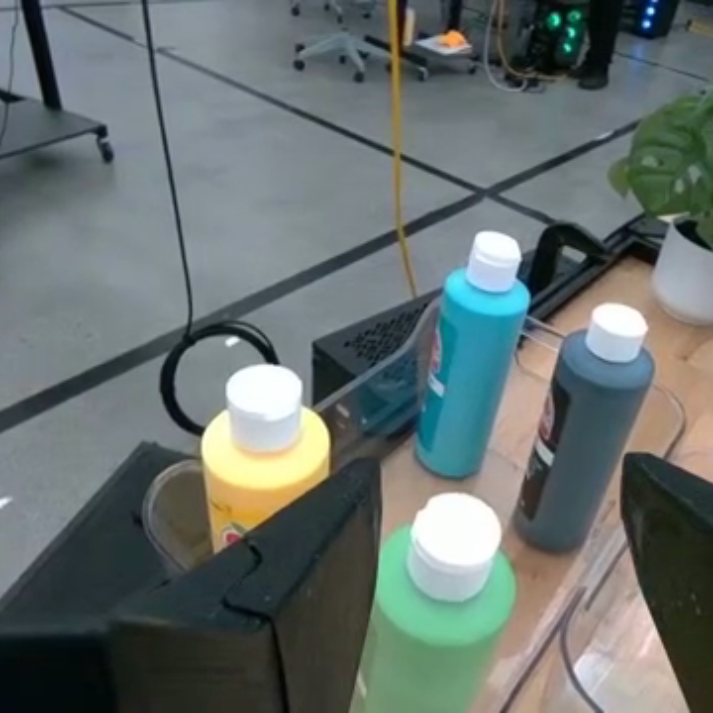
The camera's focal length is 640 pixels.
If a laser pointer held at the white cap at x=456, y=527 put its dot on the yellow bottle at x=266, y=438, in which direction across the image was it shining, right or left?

left

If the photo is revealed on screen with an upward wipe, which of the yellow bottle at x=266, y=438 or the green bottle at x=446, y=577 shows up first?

the green bottle

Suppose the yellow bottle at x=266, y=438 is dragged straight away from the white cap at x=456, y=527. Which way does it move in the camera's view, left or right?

left

